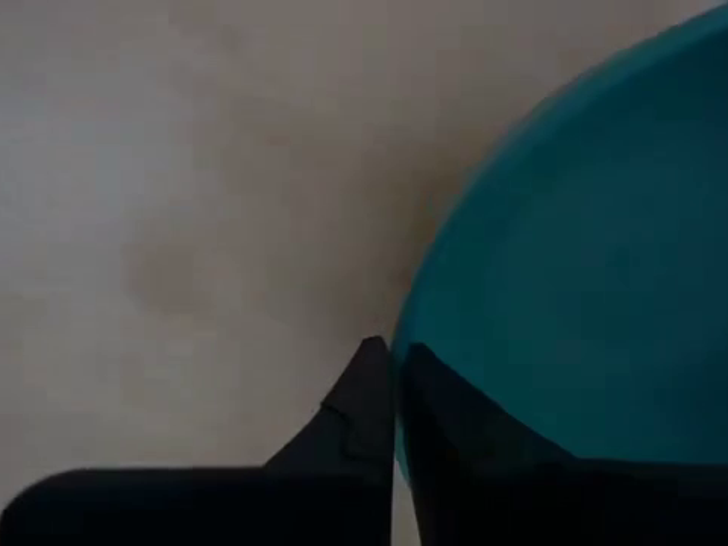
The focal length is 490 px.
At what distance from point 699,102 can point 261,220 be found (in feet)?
0.378

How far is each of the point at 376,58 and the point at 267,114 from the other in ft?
0.123

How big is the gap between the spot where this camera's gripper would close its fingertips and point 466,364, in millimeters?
26

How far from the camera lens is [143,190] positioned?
0.147m

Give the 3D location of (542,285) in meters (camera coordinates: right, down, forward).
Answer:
(0.044, 0.003, 0.125)

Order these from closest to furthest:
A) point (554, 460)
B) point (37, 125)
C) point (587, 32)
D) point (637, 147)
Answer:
point (554, 460) → point (637, 147) → point (37, 125) → point (587, 32)

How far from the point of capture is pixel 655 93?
0.106m

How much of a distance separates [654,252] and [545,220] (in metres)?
0.030

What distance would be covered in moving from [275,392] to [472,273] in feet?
0.273

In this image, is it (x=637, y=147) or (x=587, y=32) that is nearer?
(x=637, y=147)

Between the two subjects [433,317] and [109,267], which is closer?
[433,317]

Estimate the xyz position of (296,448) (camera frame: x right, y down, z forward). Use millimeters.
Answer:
(-9, 22, 62)

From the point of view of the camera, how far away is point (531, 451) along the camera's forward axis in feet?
0.201

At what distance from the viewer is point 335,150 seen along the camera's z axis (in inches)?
6.11

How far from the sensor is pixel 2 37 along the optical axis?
0.436ft

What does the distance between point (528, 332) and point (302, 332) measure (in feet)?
0.237

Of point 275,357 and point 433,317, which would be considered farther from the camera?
point 275,357

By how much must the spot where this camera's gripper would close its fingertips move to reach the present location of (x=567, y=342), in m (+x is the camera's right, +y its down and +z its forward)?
(0.048, -0.001, 0.022)

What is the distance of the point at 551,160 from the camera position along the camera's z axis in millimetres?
111

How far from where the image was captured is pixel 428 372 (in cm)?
8.6

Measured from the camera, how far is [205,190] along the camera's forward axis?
0.494ft

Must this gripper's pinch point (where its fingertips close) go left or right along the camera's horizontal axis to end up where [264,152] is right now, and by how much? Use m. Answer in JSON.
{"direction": "left", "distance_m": 0.036}

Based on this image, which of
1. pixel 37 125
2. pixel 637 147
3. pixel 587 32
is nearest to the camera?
pixel 637 147

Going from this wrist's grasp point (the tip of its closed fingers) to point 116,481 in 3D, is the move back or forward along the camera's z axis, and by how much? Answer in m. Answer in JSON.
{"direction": "back", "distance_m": 0.074}

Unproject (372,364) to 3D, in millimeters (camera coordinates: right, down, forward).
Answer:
(1, 16, 89)

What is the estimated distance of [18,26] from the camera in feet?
0.437

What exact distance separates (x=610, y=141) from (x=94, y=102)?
13.7 cm
